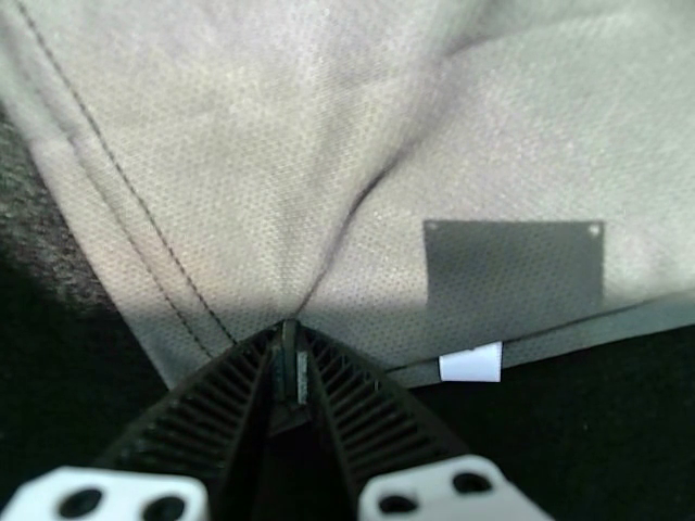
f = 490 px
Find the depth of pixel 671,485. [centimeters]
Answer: It's roughly 14.6 cm from the lens.
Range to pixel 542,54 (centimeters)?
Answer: The camera is 12.6 cm from pixel 542,54.
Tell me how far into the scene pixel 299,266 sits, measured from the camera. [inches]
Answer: That's 4.9 in.
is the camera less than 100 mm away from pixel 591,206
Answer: no
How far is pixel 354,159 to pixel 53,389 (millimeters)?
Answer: About 105 mm.
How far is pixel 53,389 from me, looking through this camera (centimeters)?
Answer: Around 13.8 cm.
